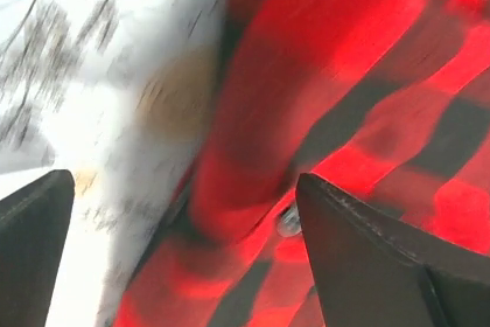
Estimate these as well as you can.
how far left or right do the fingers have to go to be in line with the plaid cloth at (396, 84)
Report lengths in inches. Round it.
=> right by 3 inches
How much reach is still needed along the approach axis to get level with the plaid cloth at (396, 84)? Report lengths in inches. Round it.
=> 1 inch
